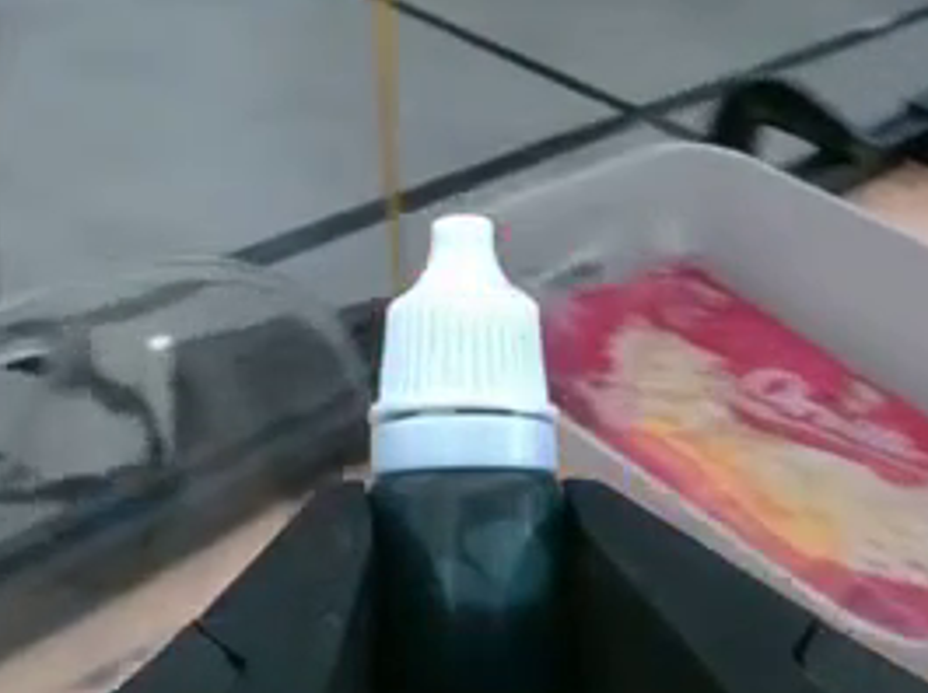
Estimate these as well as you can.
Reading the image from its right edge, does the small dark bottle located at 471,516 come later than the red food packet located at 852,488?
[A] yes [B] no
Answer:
A
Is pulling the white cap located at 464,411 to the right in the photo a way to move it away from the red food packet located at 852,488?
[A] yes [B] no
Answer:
B
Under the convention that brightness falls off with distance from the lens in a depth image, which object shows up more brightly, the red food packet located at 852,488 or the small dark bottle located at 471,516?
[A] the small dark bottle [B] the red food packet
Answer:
A
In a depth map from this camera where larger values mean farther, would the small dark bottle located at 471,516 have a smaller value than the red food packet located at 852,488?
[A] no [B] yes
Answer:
B
